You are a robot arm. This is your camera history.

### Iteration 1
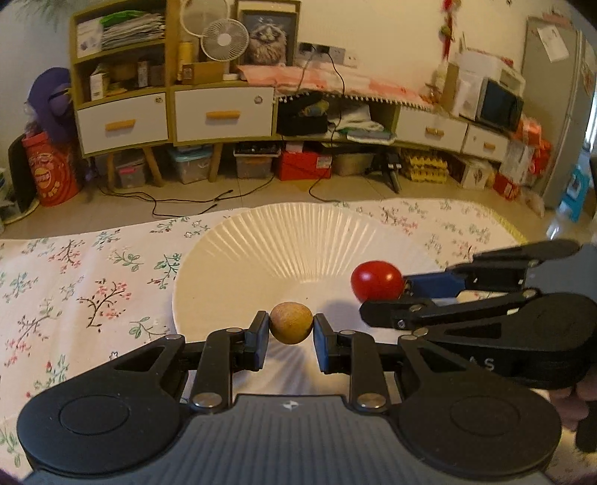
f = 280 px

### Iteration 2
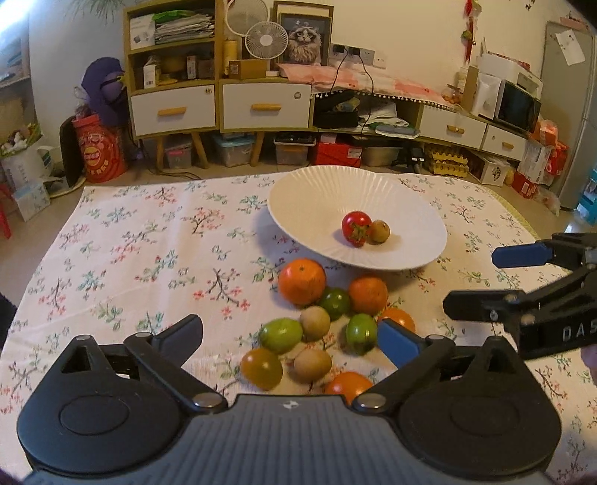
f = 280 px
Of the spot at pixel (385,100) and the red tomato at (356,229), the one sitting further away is the spot at pixel (385,100).
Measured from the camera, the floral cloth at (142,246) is 29.4 centimetres away.
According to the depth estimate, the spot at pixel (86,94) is 83.4 centimetres from the camera.
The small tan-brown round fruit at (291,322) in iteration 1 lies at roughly 14.0 centimetres from the camera.
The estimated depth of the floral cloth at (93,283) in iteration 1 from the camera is 21.6 centimetres.
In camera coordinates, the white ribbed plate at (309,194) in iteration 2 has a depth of 35.1 centimetres.
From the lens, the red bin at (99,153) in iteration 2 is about 101.8 centimetres away.
